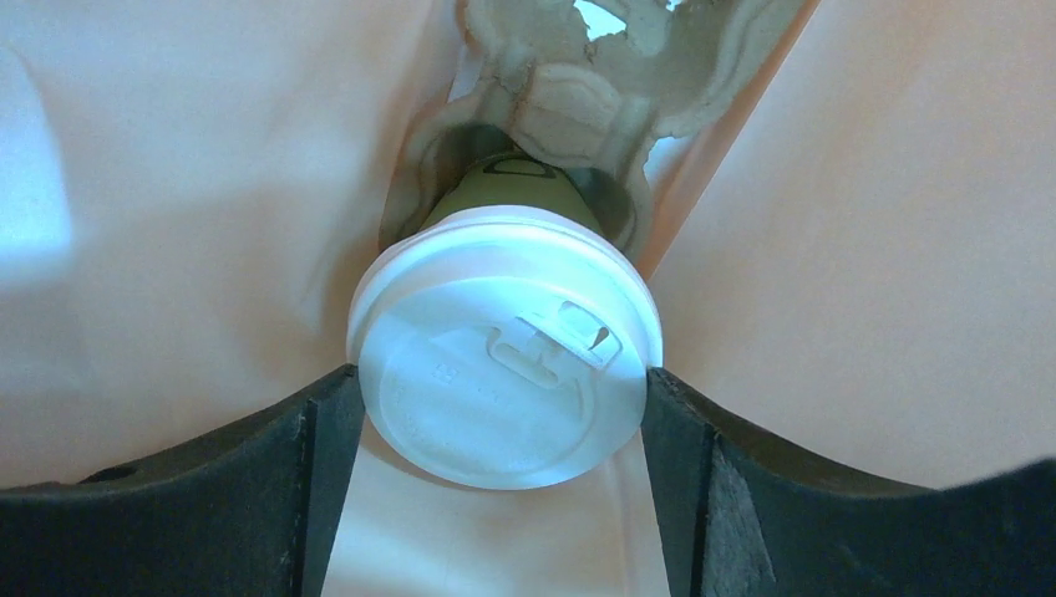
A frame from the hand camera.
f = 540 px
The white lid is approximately 3.1 inches in width.
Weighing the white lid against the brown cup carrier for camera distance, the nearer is the white lid.
